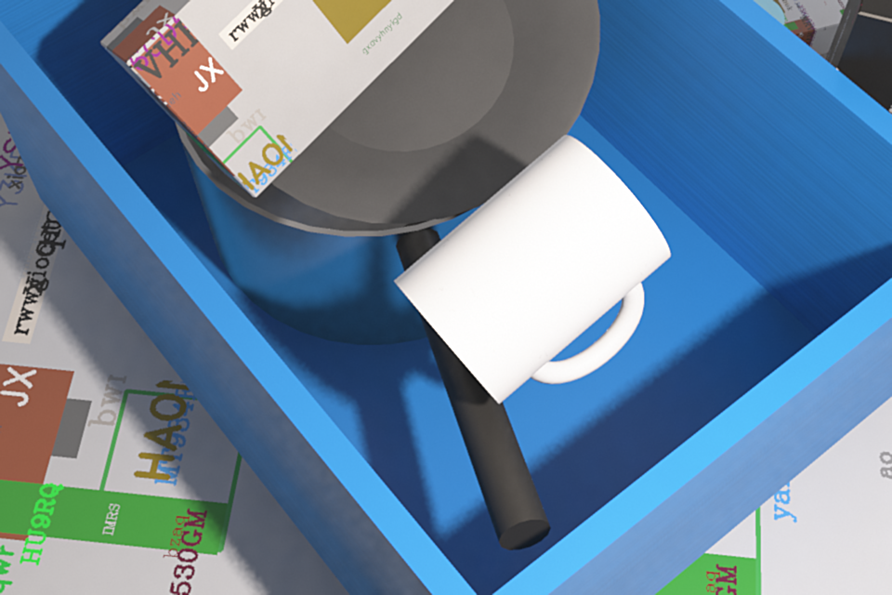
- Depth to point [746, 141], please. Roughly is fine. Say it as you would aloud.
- Sixty-nine centimetres
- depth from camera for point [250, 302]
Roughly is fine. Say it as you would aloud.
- Seventy-five centimetres
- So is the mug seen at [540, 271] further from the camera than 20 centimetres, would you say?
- Yes
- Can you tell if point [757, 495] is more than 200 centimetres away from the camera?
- No
